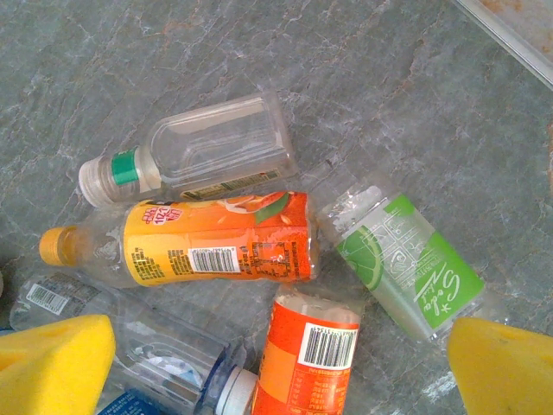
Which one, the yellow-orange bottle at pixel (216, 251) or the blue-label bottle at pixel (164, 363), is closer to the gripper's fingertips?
The yellow-orange bottle
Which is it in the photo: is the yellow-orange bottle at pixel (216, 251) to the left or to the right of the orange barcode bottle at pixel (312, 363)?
Left
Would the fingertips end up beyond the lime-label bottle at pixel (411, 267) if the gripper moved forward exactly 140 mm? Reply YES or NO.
YES
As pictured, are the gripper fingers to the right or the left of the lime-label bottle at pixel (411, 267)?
Left
